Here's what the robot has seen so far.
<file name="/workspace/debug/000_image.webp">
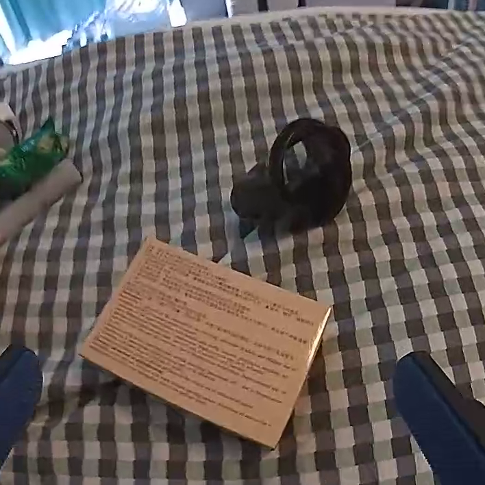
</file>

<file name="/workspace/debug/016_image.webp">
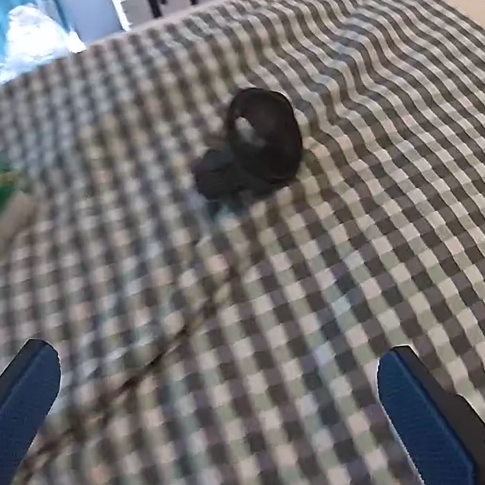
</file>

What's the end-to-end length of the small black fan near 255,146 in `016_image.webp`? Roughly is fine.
around 0.08 meters
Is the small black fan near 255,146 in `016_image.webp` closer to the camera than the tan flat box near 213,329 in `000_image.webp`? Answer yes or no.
no
